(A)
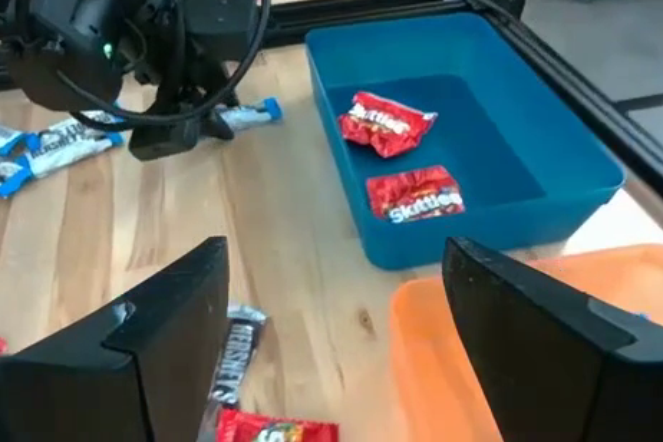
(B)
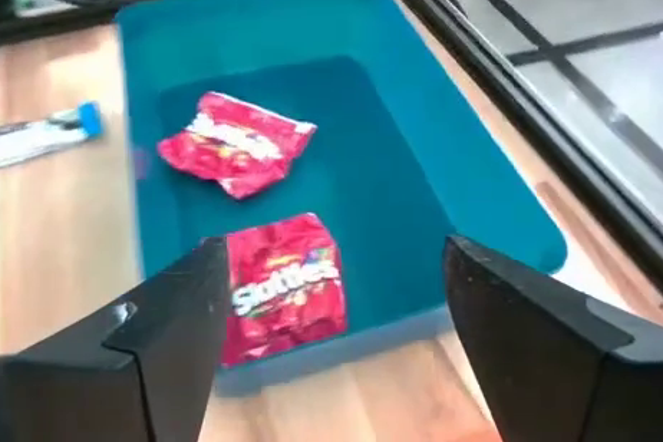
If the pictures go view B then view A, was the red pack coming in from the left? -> Yes.
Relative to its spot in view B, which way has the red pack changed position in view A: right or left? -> Right.
